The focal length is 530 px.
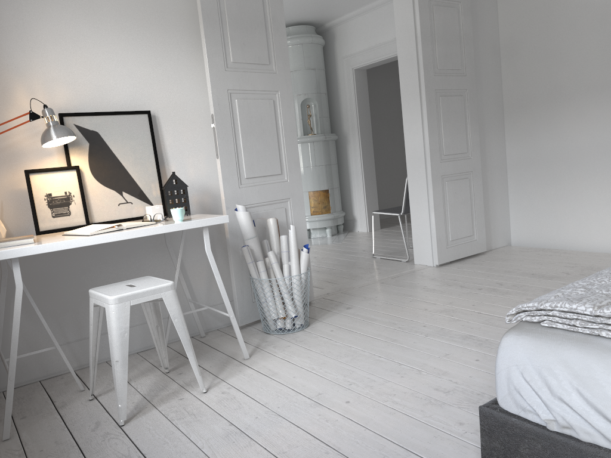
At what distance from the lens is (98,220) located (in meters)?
2.88

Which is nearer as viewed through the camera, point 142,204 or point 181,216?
point 181,216

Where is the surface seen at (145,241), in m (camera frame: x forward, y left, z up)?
(3.12, 0.94, -0.09)

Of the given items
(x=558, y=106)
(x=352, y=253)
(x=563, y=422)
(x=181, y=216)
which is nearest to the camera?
(x=563, y=422)

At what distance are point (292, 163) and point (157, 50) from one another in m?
1.10

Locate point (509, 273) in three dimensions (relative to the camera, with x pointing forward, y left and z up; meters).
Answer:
(4.06, -1.57, -0.35)

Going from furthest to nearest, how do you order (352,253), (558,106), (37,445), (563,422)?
(352,253)
(558,106)
(37,445)
(563,422)

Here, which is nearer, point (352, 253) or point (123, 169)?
point (123, 169)

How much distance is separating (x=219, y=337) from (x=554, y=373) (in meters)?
2.33

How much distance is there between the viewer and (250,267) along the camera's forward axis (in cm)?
317

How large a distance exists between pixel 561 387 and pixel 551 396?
40mm

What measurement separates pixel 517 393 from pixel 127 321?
158 cm

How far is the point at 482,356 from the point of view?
8.27ft

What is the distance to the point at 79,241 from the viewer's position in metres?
2.27

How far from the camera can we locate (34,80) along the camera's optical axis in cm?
276

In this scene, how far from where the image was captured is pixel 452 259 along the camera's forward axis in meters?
4.61

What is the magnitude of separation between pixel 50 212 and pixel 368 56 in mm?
4816

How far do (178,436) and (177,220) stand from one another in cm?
101

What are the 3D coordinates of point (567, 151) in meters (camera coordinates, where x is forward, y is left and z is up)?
(4.60, -2.28, 0.66)

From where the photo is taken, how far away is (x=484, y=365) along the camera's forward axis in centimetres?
241

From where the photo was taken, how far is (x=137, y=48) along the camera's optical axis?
10.0 feet

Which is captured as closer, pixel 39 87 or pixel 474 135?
pixel 39 87

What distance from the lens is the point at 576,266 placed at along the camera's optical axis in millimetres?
4060
